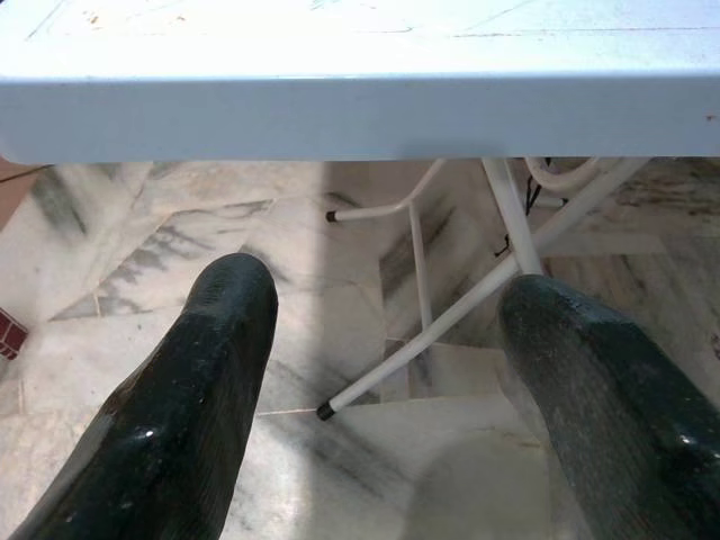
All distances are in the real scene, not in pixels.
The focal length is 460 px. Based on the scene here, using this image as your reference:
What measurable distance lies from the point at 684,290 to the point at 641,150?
0.945 metres

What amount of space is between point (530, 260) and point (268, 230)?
2.207ft

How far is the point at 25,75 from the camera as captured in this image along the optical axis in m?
0.175

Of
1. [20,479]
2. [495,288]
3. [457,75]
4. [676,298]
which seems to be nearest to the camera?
[457,75]

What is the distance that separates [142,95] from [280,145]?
0.056 metres

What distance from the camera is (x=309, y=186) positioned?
3.763 ft

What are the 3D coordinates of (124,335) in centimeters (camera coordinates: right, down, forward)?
(-48.1, 13.1, 91.0)

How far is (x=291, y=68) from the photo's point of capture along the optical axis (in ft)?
0.575

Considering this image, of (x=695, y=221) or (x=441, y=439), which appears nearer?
(x=441, y=439)

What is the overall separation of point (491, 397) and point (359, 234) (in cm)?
45.1

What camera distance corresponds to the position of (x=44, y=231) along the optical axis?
1068mm

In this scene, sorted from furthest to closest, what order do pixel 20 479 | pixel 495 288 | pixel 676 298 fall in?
pixel 676 298, pixel 20 479, pixel 495 288

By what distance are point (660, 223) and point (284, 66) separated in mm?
1155

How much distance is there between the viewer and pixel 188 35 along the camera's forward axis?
19.3cm

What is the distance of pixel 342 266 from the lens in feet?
3.272

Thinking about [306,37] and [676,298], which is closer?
[306,37]

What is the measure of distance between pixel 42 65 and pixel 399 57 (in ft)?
0.465

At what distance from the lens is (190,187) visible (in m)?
1.154

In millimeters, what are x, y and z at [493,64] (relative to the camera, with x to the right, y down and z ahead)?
(50, -80, 176)

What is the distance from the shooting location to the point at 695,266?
0.992 metres

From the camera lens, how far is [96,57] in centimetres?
18.3

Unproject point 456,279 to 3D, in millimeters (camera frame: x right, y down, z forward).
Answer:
(198, 20, 981)
